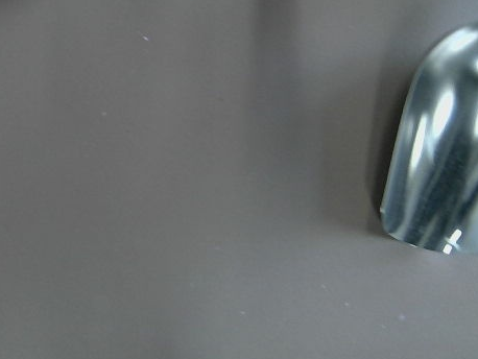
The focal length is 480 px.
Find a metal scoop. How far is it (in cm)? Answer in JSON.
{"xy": [446, 192], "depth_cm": 29.3}
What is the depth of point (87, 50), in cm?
32.3
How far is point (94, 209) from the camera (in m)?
0.317
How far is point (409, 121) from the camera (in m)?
0.282
